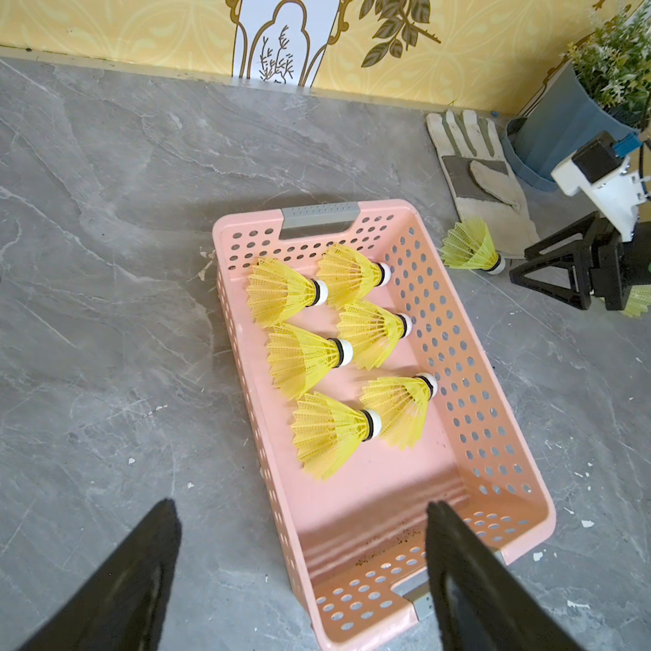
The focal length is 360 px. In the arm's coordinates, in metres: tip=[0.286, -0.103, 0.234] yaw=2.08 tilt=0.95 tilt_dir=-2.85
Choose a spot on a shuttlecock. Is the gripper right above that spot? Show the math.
Shuttlecock: pixel (331, 428)
Spot straight below the gripper: (214, 507)
Offset right in the picture ~ 0.087 m
Offset up in the picture ~ 0.055 m
Picture right, in the arm's axes = (cos(yaw), sin(yaw)) = (cos(2.08), sin(2.08)) = (-0.487, 0.873)
Picture up, in the arm's axes = (-sin(yaw), cos(yaw)) = (-0.873, -0.487)
Move = offset right * picture right + offset up * picture up = 0.087 * (-0.487, 0.873) + 0.055 * (-0.873, -0.487) = (-0.090, 0.049) m
Goal = tip + move = (0.286, -0.103) + (-0.090, 0.049) = (0.196, -0.054) m
Distance to move = sqrt((-0.090)**2 + 0.049**2) = 0.102 m
Lined up (within 0.02 m)? 0.102 >= 0.02, so no
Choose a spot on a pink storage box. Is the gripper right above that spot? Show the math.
Pink storage box: pixel (352, 521)
Spot straight below the gripper: (214, 507)
Offset right in the picture ~ 0.122 m
Offset up in the picture ~ -0.012 m
Picture right, in the arm's axes = (cos(yaw), sin(yaw)) = (cos(2.08), sin(2.08)) = (-0.487, 0.873)
Picture up, in the arm's axes = (-sin(yaw), cos(yaw)) = (-0.873, -0.487)
Move = offset right * picture right + offset up * picture up = 0.122 * (-0.487, 0.873) + (-0.012) * (-0.873, -0.487) = (-0.049, 0.112) m
Goal = tip + move = (0.286, -0.103) + (-0.049, 0.112) = (0.237, 0.009) m
Distance to move = sqrt((-0.049)**2 + 0.112**2) = 0.122 m
Lined up (within 0.02 m)? 0.122 >= 0.02, so no
